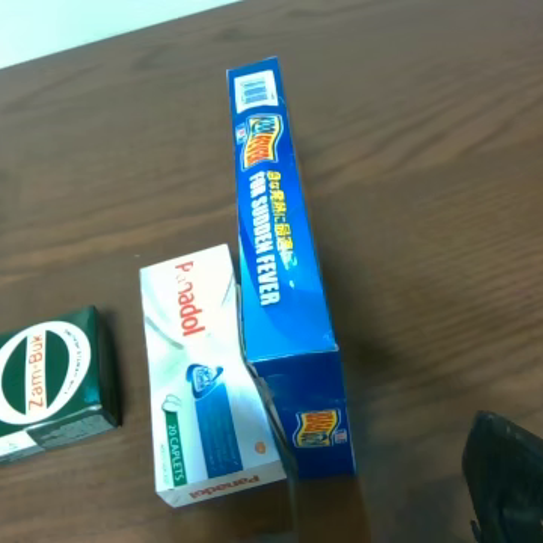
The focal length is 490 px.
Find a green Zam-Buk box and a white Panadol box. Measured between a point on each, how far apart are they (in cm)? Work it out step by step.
Green Zam-Buk box: pixel (50, 383), depth ≈ 23.2 cm
White Panadol box: pixel (202, 376), depth ≈ 21.6 cm
Offset across the image ≈ 7.3 cm
Depth offset = 23.2 - 21.6 = 1.6 cm
Distance = √(offset across the image² + depth offset²) = √(7.3² + 1.6²) = 7.5 cm
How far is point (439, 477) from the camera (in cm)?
19.7
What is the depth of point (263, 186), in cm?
17.5
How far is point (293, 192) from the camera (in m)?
0.170
